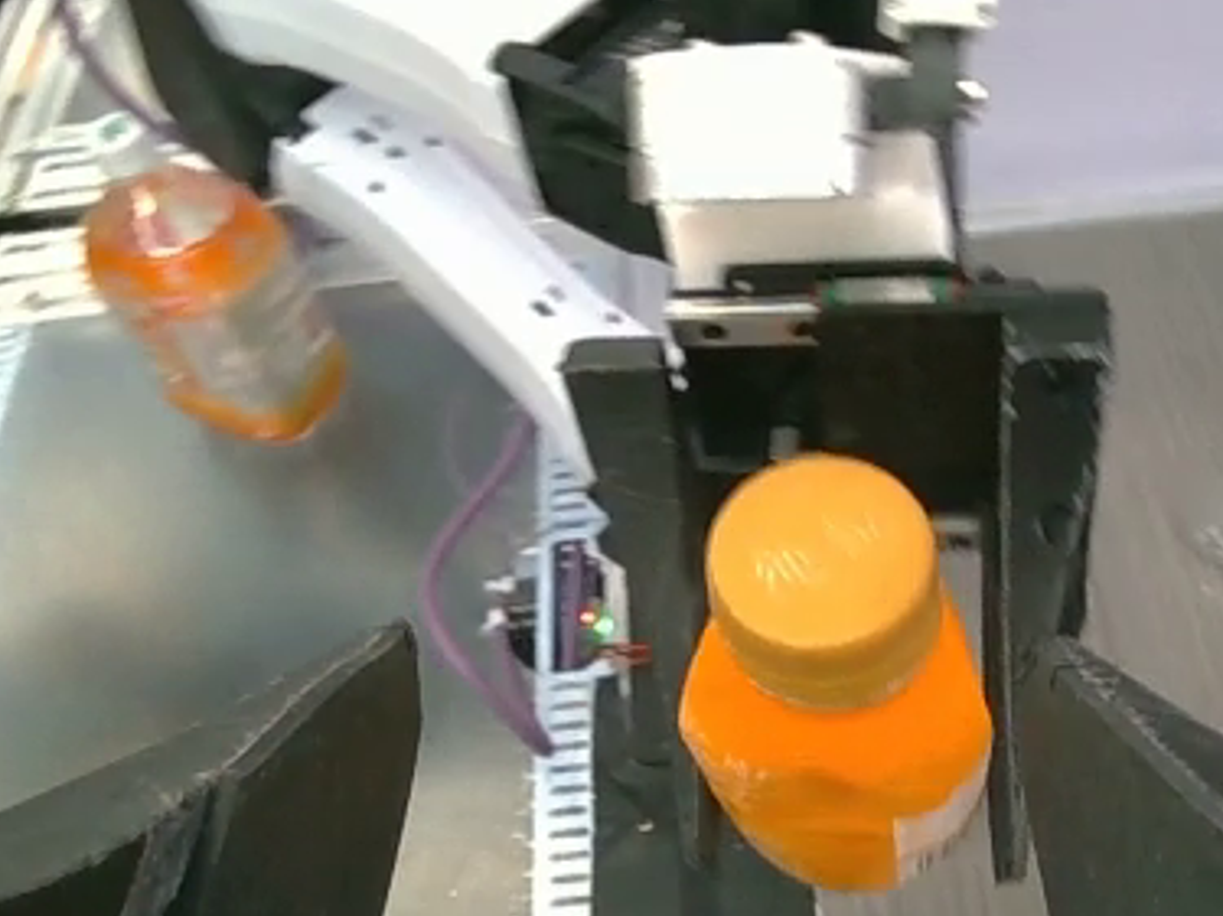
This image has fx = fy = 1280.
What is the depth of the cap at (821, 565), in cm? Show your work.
Physical span ≈ 4.2 cm
Edges: (813, 454), (833, 708)
Span in the image = √((833 - 813)² + (708 - 454)²) = 255 px
Distance = focal length · physical span / span in the image = 1280 · 4.2 / 255 = 21.1 cm
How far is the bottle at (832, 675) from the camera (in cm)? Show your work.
Physical span ≈ 5.5 cm
Edges: (682, 722), (963, 635)
Span in the image = √((963 - 682)² + (722 - 635)²) = 294 px
Distance = focal length · physical span / span in the image = 1280 · 5.5 / 294 = 23.9 cm
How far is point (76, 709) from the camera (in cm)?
66.0
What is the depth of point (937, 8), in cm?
21.7
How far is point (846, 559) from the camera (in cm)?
20.5
